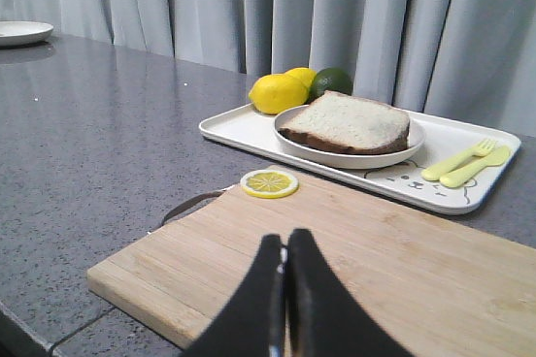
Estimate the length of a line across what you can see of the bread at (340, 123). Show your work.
Actual span ≈ 14.1 cm
Edges: (297, 114), (407, 139)
Apparent span = √((407 - 297)² + (139 - 114)²) = 113 px
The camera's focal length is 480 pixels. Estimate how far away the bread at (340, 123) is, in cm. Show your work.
Depth = focal length · actual span / apparent span = 480 · 14.1 / 113 = 59.9 cm
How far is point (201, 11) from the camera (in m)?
1.05
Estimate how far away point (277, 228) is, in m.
0.41
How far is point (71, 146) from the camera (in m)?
0.61
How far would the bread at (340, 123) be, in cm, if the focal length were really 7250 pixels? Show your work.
Depth = focal length · actual span / apparent span = 7250 · 14.1 / 113 = 904.6 cm
